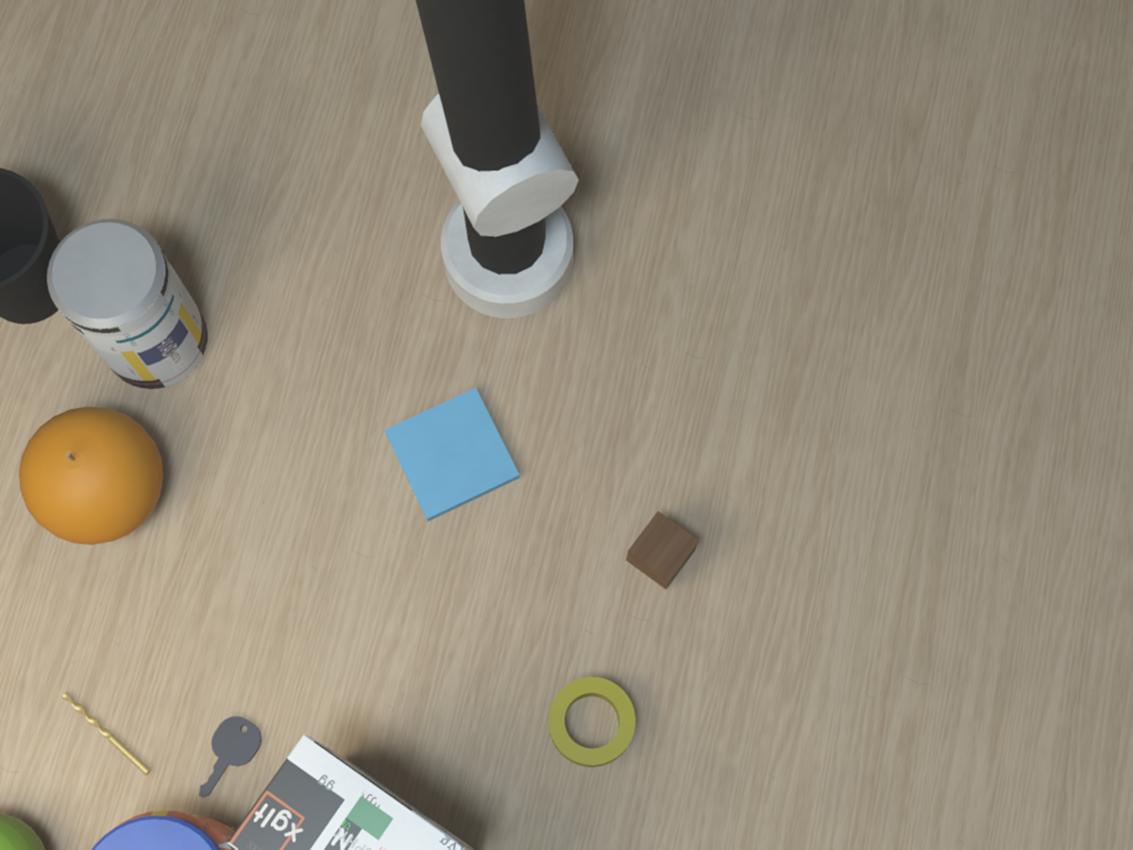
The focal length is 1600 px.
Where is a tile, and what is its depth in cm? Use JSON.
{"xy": [451, 454], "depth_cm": 98.6}
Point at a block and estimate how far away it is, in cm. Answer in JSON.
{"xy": [662, 550], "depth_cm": 94.8}
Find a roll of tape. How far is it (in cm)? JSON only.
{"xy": [601, 692], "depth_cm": 93.5}
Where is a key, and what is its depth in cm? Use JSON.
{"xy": [231, 748], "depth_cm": 94.1}
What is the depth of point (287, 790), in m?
0.791
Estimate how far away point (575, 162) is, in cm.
105.0
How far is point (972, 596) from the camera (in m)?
0.971
